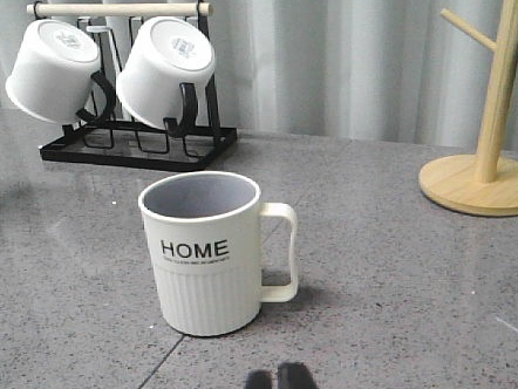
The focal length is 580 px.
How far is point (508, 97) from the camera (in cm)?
55.0
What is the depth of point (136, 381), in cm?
37.7
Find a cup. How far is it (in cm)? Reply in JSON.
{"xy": [213, 247], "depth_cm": 37.2}
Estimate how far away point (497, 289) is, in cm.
45.2
